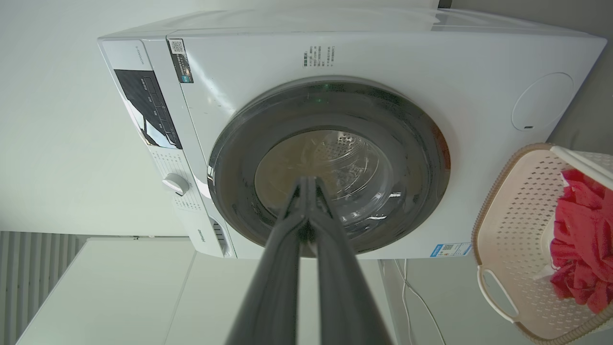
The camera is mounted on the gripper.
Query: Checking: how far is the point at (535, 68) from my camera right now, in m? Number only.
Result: 0.375
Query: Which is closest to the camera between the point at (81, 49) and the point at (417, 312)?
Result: point at (81, 49)
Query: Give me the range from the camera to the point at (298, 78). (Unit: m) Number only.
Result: 0.382
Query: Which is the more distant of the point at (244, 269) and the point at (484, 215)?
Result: point at (244, 269)
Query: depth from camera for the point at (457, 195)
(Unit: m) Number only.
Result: 0.556
